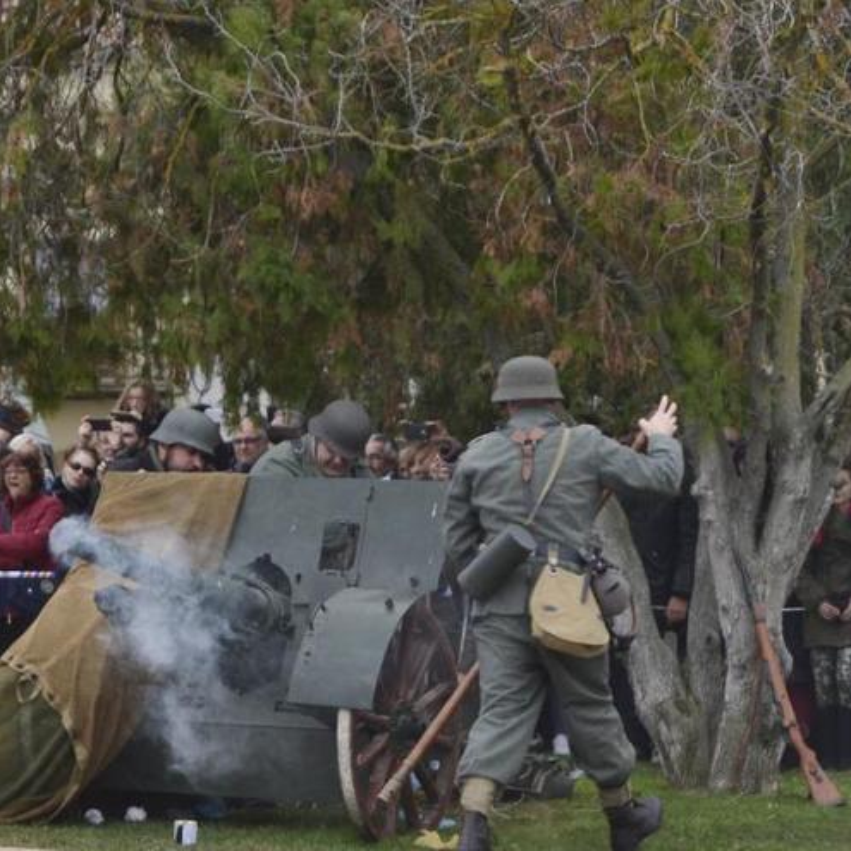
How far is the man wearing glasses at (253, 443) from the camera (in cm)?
1473.4
